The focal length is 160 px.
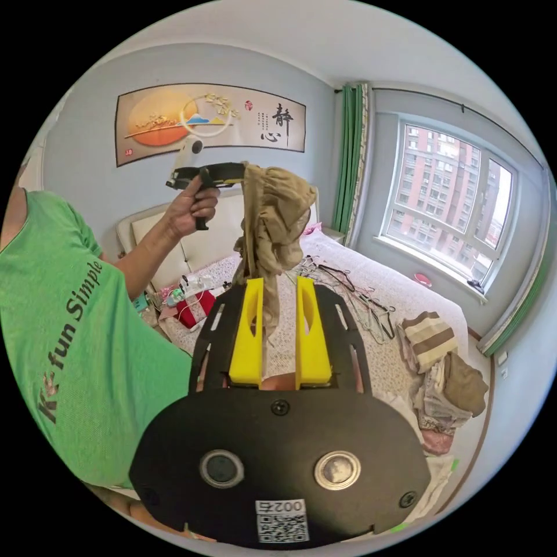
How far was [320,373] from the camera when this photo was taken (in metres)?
0.060

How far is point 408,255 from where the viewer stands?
1.777 metres

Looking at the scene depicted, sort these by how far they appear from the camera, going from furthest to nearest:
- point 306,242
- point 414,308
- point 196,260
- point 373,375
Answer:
point 306,242, point 196,260, point 414,308, point 373,375

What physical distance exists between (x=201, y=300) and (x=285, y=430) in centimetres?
135.6

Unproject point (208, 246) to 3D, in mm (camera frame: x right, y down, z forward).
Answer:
(-730, -371, 1518)

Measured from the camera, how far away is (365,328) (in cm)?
101.1

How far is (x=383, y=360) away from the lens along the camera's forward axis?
83.4cm

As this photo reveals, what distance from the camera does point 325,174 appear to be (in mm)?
2168

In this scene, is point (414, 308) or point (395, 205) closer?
point (414, 308)

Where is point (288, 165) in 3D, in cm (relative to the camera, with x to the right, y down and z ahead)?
(10.0, -150.8, 176.9)

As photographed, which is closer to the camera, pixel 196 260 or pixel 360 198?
pixel 196 260

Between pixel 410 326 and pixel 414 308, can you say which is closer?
pixel 410 326

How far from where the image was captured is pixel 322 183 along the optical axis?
2.219m

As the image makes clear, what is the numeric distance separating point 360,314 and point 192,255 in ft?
5.196

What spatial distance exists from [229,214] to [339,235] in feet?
5.150

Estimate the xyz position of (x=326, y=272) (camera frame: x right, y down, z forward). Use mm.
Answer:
(435, -99, 1501)

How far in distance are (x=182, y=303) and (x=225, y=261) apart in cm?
63.7

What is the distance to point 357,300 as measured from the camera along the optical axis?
4.038ft

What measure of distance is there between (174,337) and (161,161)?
1.551 metres

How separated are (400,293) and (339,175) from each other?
6.310 ft

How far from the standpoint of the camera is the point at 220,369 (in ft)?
0.201

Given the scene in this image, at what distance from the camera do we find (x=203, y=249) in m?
1.511

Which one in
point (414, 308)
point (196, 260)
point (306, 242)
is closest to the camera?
point (414, 308)
